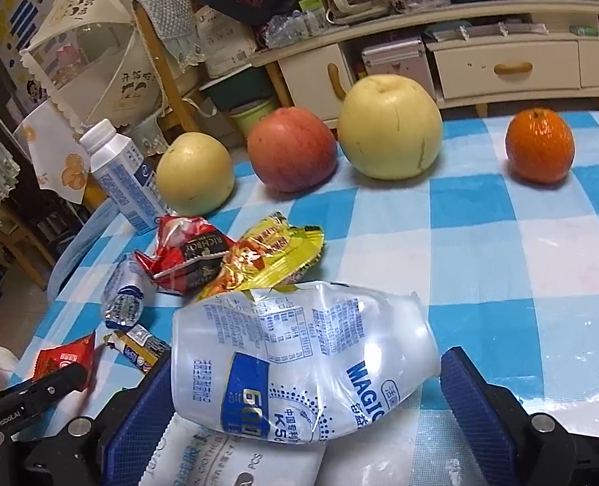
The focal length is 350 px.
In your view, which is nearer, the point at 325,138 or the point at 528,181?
the point at 528,181

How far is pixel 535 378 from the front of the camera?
0.115m

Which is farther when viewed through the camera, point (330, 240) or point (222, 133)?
point (222, 133)

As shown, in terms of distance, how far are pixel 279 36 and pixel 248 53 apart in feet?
0.815

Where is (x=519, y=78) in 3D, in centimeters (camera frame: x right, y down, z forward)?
(75.7, -59.0, 92.4)

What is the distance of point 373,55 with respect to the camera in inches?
40.77

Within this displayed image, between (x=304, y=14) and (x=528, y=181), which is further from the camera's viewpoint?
(x=304, y=14)

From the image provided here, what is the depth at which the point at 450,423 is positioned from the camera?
12.0 cm

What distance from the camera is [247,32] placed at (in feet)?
4.064

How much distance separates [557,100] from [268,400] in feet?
4.626

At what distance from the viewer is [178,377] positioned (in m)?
0.095

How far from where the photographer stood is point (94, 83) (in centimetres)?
110.9

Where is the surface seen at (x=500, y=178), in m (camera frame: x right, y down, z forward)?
(0.142, -0.048, 0.213)

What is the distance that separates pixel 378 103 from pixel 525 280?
147mm

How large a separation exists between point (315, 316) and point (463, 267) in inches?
4.11

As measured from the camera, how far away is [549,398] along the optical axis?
10.6 cm

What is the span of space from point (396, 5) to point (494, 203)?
3.612 feet

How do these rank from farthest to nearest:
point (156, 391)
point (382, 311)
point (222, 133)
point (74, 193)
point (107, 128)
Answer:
1. point (222, 133)
2. point (74, 193)
3. point (107, 128)
4. point (382, 311)
5. point (156, 391)

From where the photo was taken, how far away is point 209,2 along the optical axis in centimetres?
108.3

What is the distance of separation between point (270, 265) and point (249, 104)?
139.1 centimetres

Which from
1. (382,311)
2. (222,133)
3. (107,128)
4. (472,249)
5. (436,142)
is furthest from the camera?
(222,133)

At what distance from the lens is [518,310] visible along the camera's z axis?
0.467ft

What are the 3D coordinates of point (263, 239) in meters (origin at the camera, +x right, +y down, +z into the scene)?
(-0.020, -0.002, 0.195)
